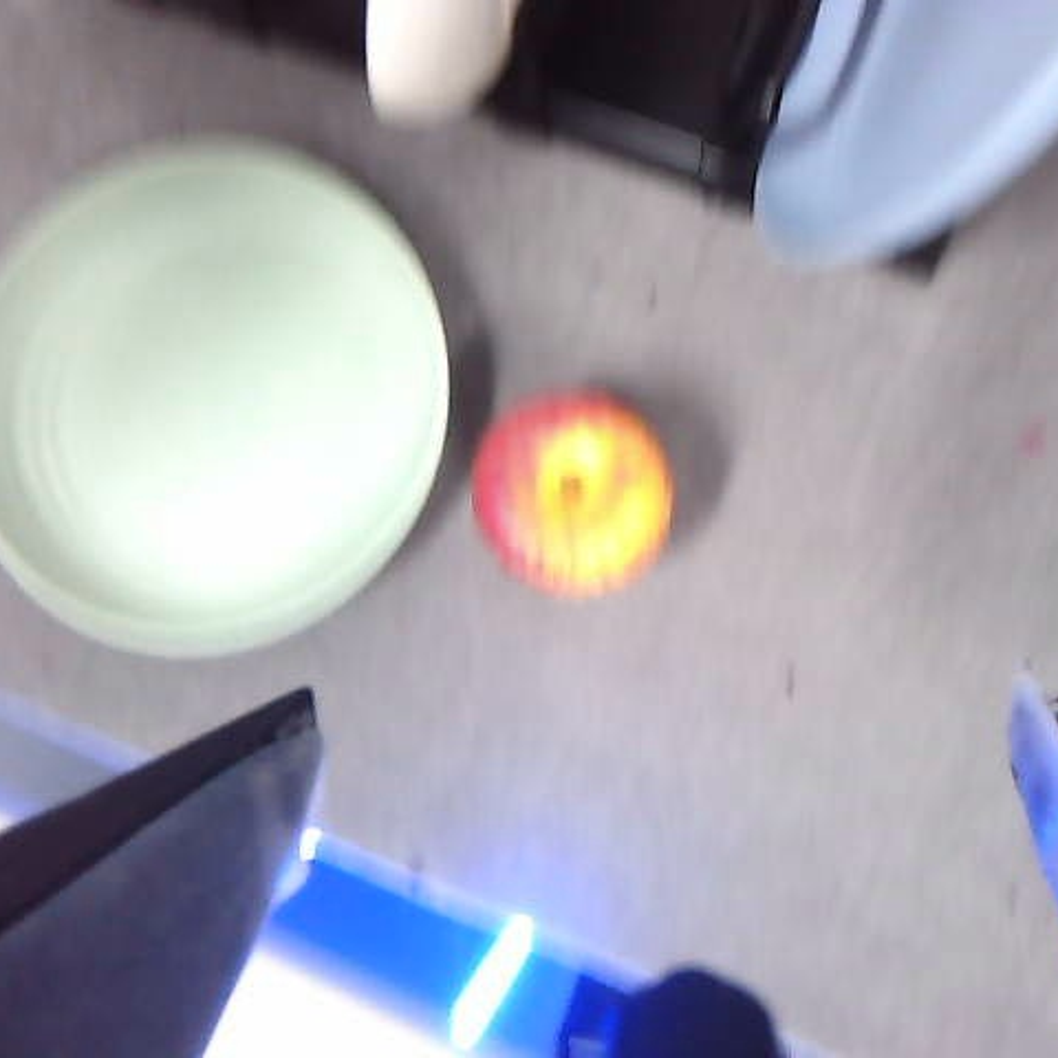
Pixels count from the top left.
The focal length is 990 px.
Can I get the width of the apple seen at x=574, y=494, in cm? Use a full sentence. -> The true width of the apple seen at x=574, y=494 is 6.8 centimeters.
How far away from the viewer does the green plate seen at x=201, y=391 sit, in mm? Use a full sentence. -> Relative to the camera, the green plate seen at x=201, y=391 sits at a depth of 409 millimeters.
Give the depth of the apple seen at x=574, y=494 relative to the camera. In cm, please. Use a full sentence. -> The range from the camera to the apple seen at x=574, y=494 is 33.6 centimeters.
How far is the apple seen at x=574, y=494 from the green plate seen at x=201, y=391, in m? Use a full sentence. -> The straight-line distance between the apple seen at x=574, y=494 and the green plate seen at x=201, y=391 is 0.181 meters.
